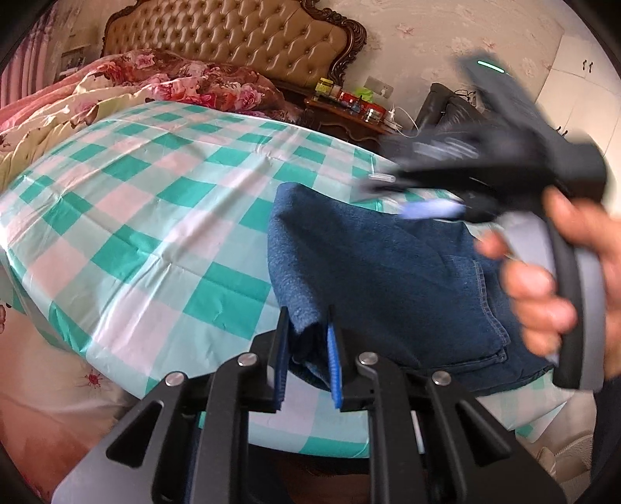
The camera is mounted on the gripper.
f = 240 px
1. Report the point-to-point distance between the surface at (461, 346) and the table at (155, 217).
346mm
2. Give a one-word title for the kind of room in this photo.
Bedroom
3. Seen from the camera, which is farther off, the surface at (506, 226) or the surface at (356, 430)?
the surface at (356, 430)
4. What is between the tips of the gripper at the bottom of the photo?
The edge of some blue denim
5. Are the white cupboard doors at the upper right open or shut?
Shut
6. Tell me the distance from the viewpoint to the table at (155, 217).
214mm
